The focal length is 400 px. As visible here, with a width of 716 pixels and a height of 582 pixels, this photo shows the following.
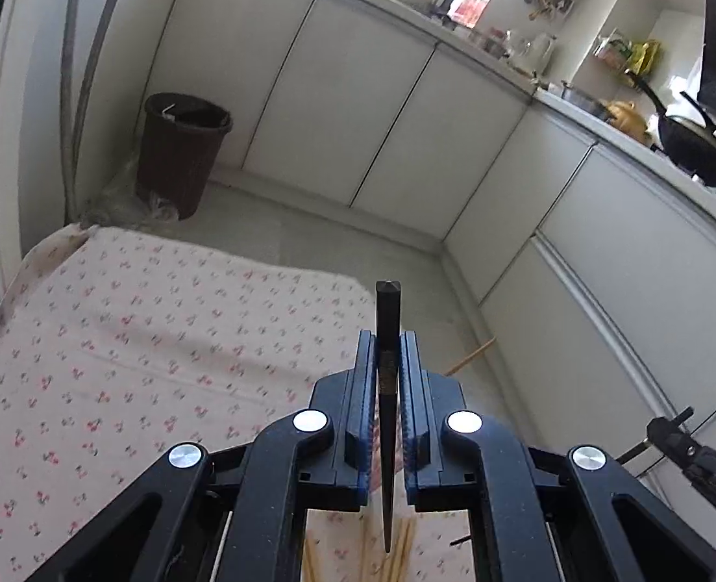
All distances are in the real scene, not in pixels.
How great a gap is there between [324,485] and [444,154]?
1.38 metres

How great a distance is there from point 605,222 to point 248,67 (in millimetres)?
1091

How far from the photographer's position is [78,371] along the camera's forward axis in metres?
0.37

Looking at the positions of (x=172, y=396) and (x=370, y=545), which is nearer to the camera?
(x=370, y=545)

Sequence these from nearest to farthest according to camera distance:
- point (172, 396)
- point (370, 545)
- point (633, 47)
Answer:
point (370, 545) → point (172, 396) → point (633, 47)

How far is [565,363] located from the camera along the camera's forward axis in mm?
891

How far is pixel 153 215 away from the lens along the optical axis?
943 mm

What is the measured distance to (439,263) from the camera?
1.59 m

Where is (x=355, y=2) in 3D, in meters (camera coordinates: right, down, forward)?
(-0.024, -0.824, 0.940)

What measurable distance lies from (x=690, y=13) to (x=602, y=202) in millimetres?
1273

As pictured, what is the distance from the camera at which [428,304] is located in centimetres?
132.5

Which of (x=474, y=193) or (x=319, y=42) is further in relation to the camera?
(x=474, y=193)

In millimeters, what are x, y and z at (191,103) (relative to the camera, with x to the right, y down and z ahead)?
(-506, -537, 1023)

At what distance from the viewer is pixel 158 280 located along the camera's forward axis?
0.53 meters

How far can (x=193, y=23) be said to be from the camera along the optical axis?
91.1 cm

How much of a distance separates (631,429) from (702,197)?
510 millimetres

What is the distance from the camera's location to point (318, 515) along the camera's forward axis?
38.8 centimetres
